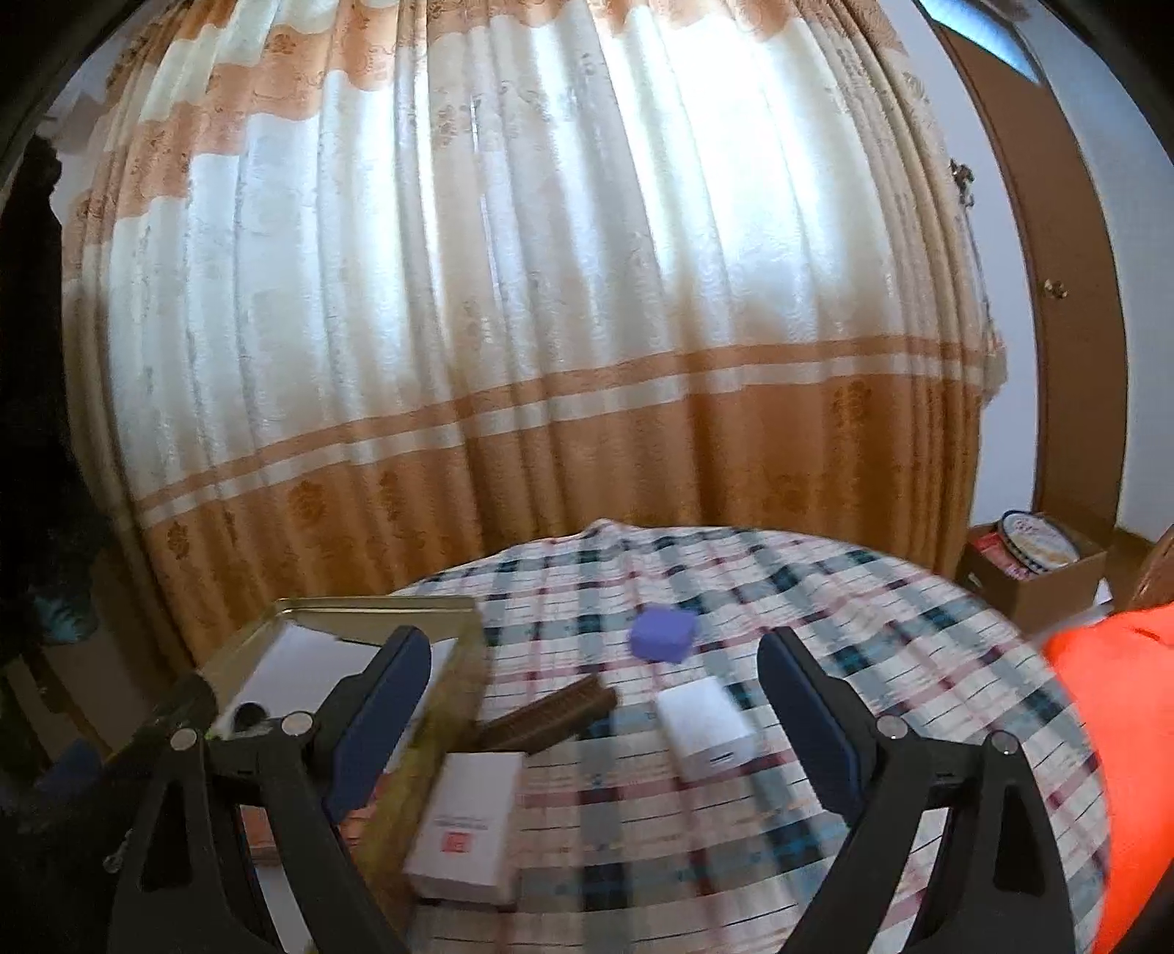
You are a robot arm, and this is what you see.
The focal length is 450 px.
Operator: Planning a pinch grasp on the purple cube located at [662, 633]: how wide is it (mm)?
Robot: 43 mm
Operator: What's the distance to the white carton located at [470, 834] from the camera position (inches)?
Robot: 6 in
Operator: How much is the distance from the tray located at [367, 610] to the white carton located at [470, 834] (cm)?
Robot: 22 cm
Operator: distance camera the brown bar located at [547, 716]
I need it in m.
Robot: 0.23 m
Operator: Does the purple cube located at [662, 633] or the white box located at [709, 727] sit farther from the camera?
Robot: the purple cube
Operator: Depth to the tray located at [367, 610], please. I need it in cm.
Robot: 32 cm
